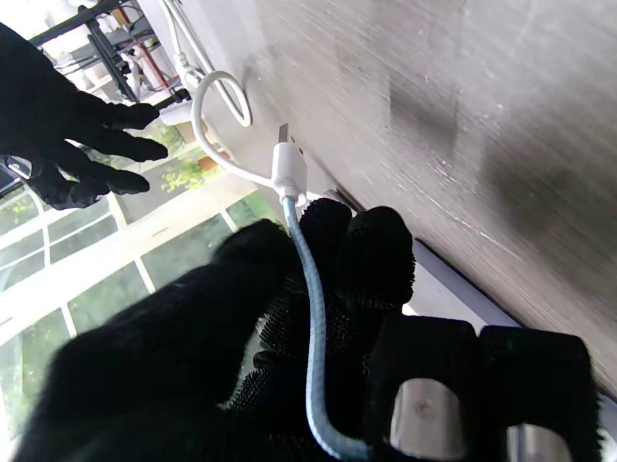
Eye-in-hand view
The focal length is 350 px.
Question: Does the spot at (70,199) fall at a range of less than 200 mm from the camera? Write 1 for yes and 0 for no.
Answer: 0

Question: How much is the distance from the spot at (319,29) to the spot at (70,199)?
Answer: Around 255 mm

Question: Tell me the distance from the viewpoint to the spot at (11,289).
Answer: Around 815 mm

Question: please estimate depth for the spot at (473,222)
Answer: Around 115 mm

